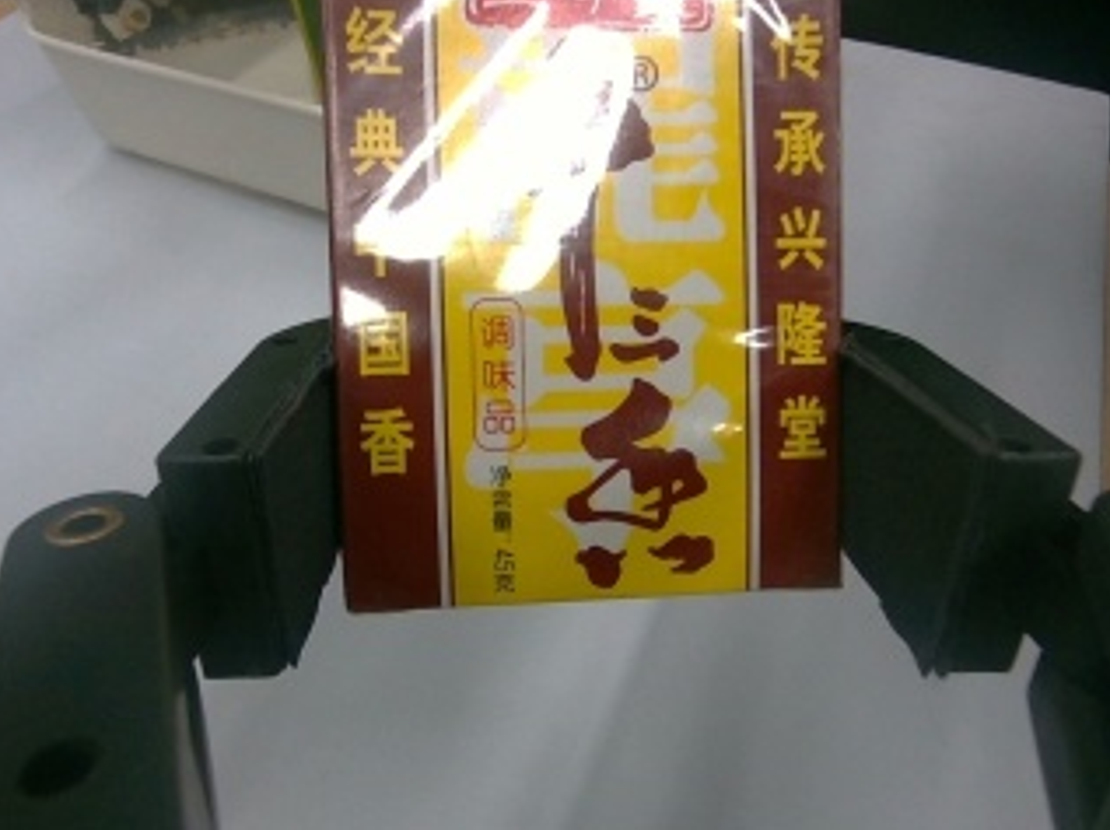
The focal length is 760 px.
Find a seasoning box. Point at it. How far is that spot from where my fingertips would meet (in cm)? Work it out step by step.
Where the fingertips would meet: at (568, 377), depth ≈ 10.8 cm
Seasoning box: at (583, 138), depth ≈ 8.6 cm
Forward = object depth − fingertip depth = 8.6 − 10.8 = -2.2 cm
Right of the fingertips ≈ 0.1 cm
Down from the fingertips ≈ -2.6 cm
Distance = √(forward² + right² + down²) = √((-2.2)² + 0.1² + (-2.6)²) = 3.4 cm
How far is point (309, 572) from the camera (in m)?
0.07
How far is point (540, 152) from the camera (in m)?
0.09
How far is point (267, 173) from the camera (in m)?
0.27
